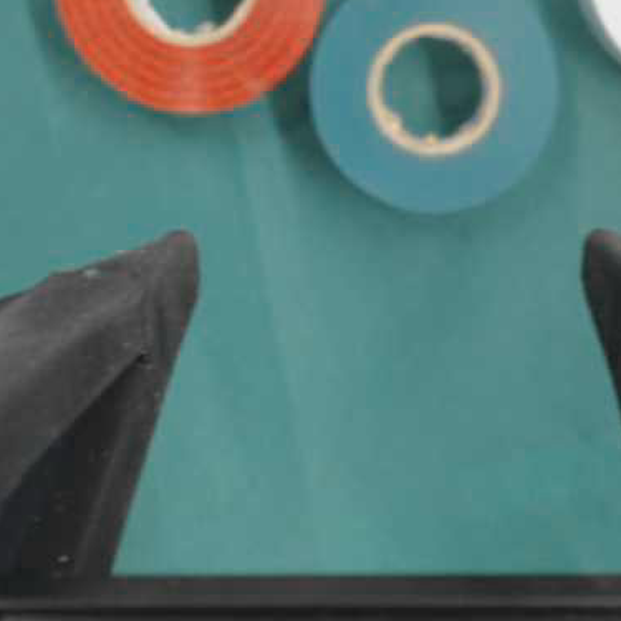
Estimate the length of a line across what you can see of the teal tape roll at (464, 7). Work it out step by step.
Actual span ~ 7.0 cm
Opposite edges: (312, 89), (557, 89)
Span in pixels = 557 - 312 = 245 px
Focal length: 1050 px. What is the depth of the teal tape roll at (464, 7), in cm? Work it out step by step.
Distance = focal length * actual span / span in pixels = 1050 * 7.0 / 245 = 30.0 cm
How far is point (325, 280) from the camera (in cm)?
32.7
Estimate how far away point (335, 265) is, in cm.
32.6
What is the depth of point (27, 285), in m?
0.323
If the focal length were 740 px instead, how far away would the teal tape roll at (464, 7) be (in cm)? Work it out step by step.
Distance = focal length * actual span / span in pixels = 740 * 7.0 / 245 = 21.1 cm
